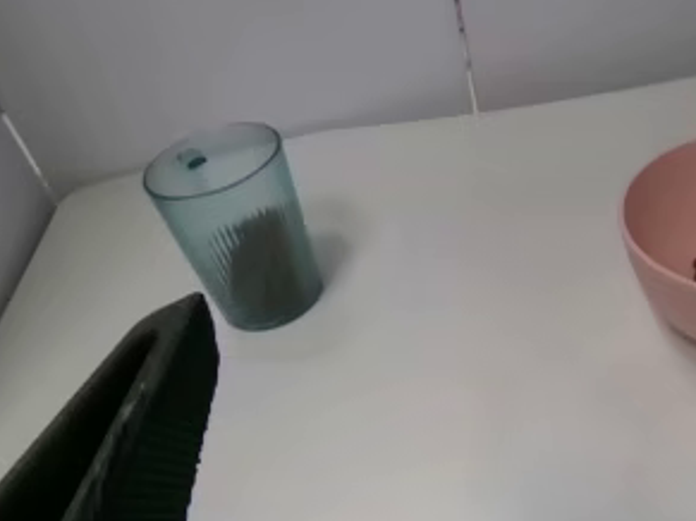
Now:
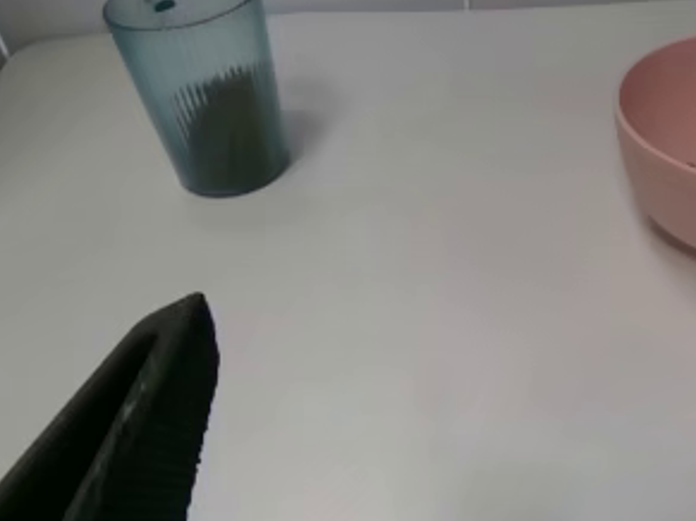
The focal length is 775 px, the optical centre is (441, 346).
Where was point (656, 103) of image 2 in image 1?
[658, 212]
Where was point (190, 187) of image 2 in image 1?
[232, 322]
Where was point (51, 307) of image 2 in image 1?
hidden
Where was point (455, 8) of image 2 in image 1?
[464, 111]
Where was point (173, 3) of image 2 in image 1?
[204, 160]
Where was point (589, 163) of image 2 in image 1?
[604, 263]
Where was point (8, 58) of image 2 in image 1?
[57, 205]
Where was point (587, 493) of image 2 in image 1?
out of view
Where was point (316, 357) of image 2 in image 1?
[364, 486]
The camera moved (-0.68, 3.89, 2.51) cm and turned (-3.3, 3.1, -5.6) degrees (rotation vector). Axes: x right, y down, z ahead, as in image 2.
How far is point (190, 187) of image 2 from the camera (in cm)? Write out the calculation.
In image 1: (232, 322)
Lens distortion: small
Corrected for the turn = (232, 322) rotated by (3.3, -3.1, 5.6) degrees = (191, 254)
Disparity in y = 254 - 187 = 67 px
Pixels from centre = 254 - 346 = -92 px
Depth = (focal length * move down - pixels from centre * move ahead) / disparity = (775 * 3.89 - (-92) * 2.51) / 67 = (3014.75 - (-230.92)) / 67 = 3245.67 / 67 = 48.4 cm
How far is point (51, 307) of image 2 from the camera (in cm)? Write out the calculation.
In image 1: hidden, so can't triangulate
Depth by eye ~ 41.5 cm
